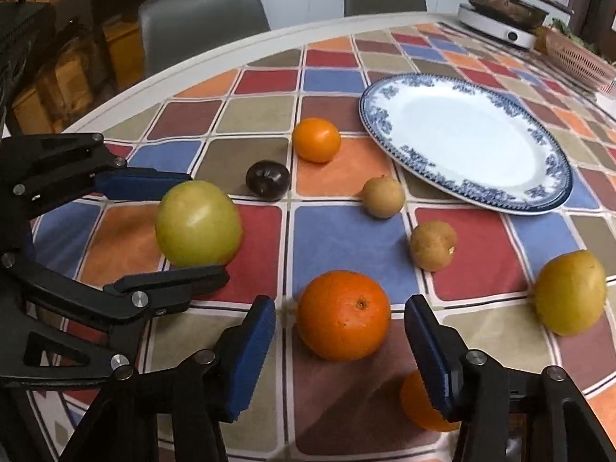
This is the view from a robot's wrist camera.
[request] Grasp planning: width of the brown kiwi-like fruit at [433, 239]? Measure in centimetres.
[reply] 2.5 centimetres
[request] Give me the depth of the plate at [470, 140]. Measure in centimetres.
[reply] 24.2 centimetres
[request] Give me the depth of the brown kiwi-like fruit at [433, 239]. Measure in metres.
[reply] 0.145 metres
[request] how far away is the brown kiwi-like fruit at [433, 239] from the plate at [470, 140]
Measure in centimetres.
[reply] 14.8 centimetres
